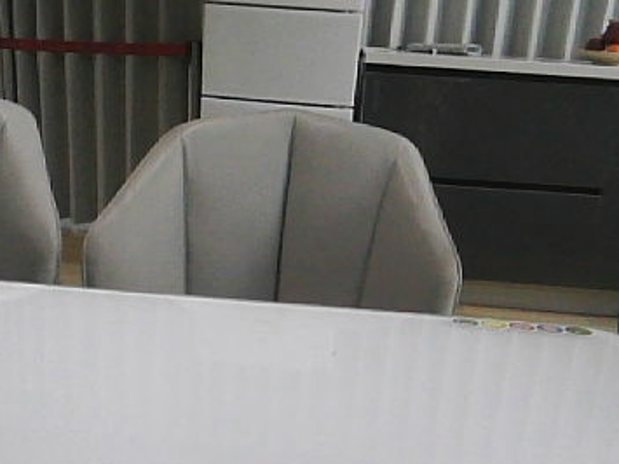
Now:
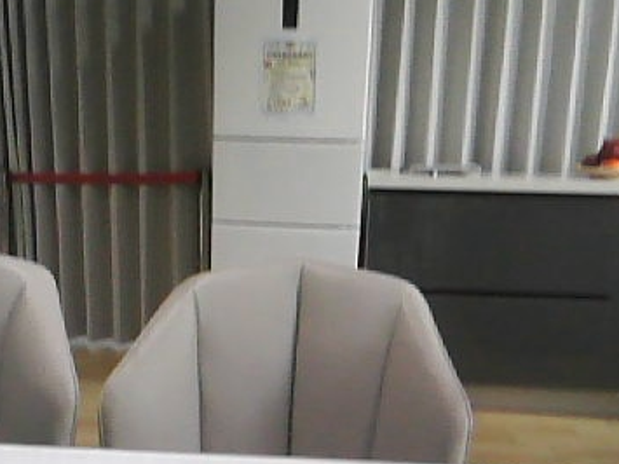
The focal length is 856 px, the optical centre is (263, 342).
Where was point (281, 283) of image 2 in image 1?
[273, 134]
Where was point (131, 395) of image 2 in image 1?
[116, 239]
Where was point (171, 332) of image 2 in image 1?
[158, 178]
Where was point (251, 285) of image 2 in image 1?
[242, 135]
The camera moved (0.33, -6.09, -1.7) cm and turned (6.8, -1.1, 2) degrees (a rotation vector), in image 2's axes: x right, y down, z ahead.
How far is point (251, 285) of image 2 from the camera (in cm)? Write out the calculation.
Match in image 1: (242, 135)
Lens distortion: small
Without the rotation = (242, 135) rotated by (-6.8, 1.1, -2) degrees = (253, 241)
Parallax in y = 241 - 285 = -44 px
Pixels from centre = 241 - 342 = -101 px
Depth = (focal length * move down - pixels from centre * move ahead) / parallax = (856 * (-6.09) - (-101) * (-1.7)) / (-44) = (-5213.04 - 171.7) / (-44) = -5384.74 / (-44) = 122.4 cm
